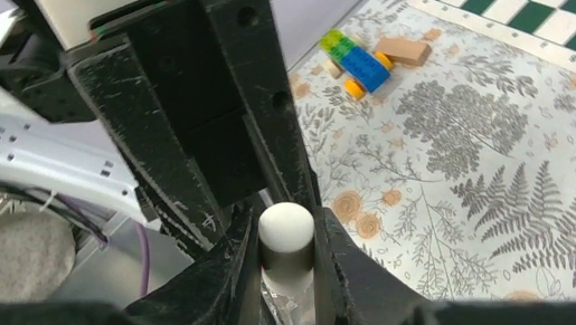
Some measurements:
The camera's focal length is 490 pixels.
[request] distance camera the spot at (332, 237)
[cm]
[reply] around 11.3 cm
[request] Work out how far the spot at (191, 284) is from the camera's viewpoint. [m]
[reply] around 0.086 m
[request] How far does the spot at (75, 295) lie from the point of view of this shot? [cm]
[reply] around 79.2 cm
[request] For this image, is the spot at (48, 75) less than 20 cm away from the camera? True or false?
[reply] false
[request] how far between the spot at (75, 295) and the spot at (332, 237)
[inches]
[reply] around 31.3 in
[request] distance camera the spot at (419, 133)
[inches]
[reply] around 20.9 in
